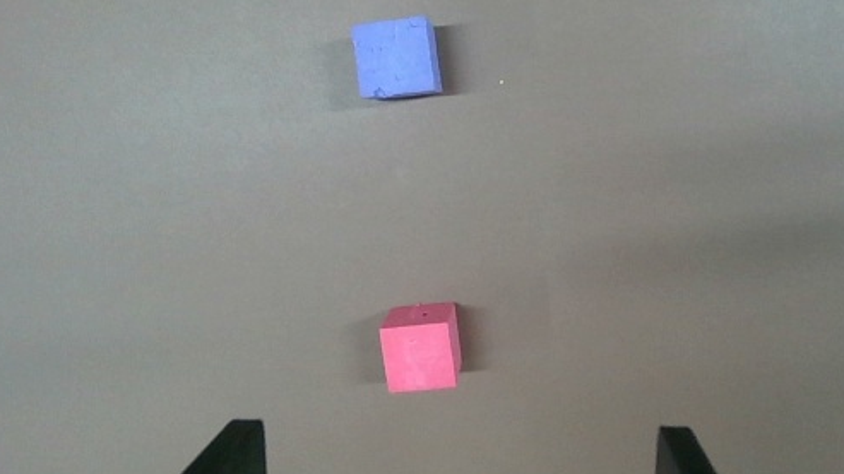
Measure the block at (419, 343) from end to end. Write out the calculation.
Physical size: about 7.6 cm
Endpoints: (416, 305), (424, 388)
Apparent size = sqrt((424 - 416)^2 + (388 - 305)^2) = 83 px
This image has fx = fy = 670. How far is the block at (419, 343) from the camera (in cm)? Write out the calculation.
Distance from the camera = focal length * physical size / apparent size = 670 * 7.6 / 83 = 61.3 cm
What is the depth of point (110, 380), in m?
0.634
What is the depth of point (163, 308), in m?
0.623
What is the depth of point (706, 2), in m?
0.575
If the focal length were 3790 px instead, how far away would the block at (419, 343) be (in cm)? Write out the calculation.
Distance from the camera = focal length * physical size / apparent size = 3790 * 7.6 / 83 = 347.0 cm
